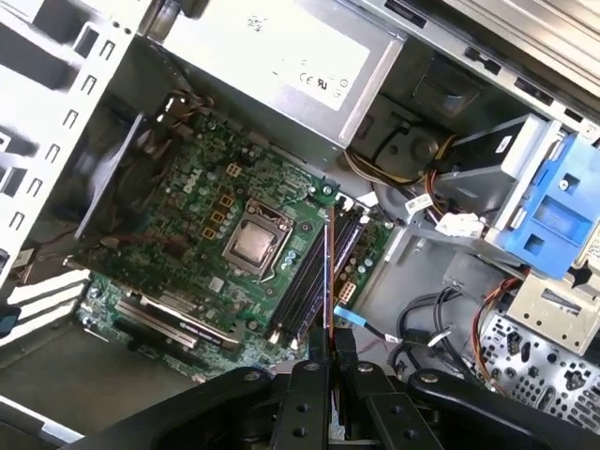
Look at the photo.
If a robot cleared objects in order of distance from the camera, farthest first, would the blue drive bracket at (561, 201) be cleared before the processor socket?
A) no
B) yes
Answer: A)
Which half of the picture (right or left) would you mask so that the blue drive bracket disappears?
A) right
B) left
Answer: A)
If the processor socket were spun around to face directly away from the blue drive bracket, which side of the picture would it be facing, left or right?
A) left
B) right
Answer: A)
With equal real widths, which would appear wider in the image: the processor socket or the blue drive bracket?
A) the blue drive bracket
B) the processor socket
Answer: A)
